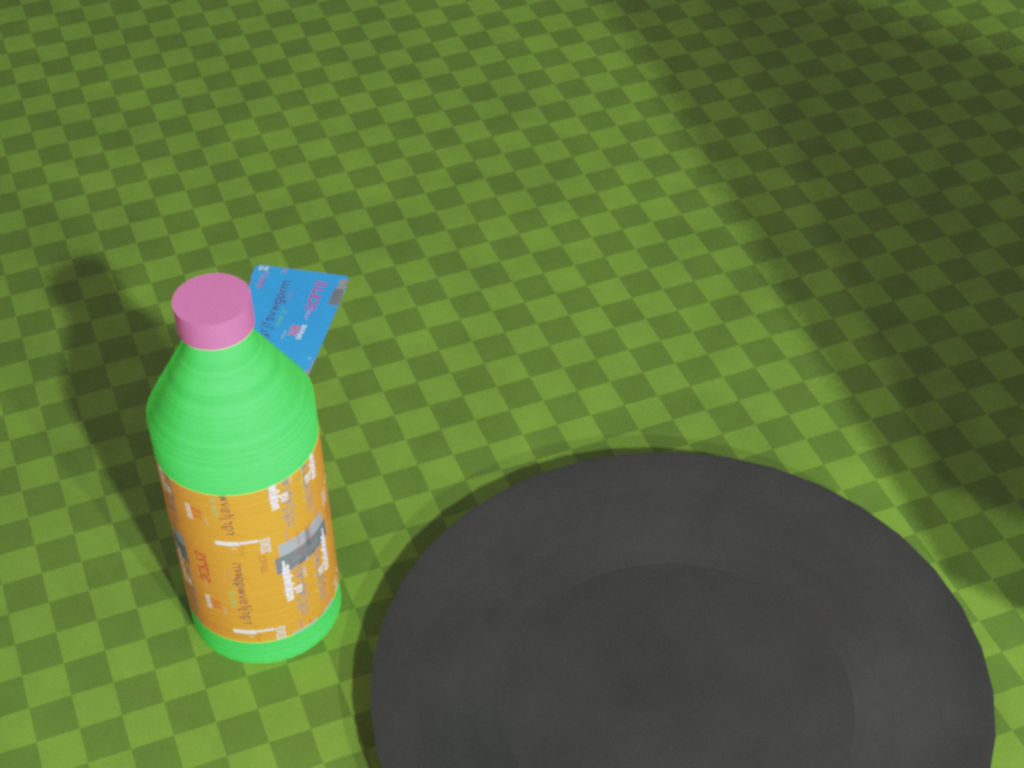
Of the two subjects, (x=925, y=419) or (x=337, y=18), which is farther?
(x=337, y=18)

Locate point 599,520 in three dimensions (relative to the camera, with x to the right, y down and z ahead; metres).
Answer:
(0.041, 0.064, 0.802)

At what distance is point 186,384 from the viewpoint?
2.186 feet

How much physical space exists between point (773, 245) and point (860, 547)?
0.771ft

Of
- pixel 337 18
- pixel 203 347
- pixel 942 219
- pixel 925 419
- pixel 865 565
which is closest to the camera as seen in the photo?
pixel 203 347

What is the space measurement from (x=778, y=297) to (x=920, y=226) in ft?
0.344

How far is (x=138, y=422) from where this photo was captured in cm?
86.9

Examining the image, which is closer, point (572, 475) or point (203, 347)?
point (203, 347)

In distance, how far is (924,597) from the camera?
75.9 cm

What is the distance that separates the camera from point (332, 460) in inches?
33.39

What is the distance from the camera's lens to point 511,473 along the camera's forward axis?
840mm

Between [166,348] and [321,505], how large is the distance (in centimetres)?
22.1

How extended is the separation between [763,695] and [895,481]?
0.489 feet

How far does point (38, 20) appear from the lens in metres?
1.139

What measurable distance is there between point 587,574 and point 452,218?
10.84 inches

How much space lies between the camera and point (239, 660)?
76.1 cm

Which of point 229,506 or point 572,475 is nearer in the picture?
point 229,506

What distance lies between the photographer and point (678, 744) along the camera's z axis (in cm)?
72.2

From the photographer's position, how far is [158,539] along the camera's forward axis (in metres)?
0.813

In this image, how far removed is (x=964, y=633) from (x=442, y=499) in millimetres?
250

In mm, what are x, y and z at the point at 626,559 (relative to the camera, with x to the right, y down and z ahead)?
(53, 81, 793)

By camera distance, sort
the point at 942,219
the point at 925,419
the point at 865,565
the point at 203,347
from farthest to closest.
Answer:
the point at 942,219, the point at 925,419, the point at 865,565, the point at 203,347

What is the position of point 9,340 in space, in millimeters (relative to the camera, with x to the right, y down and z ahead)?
(-267, -23, 915)
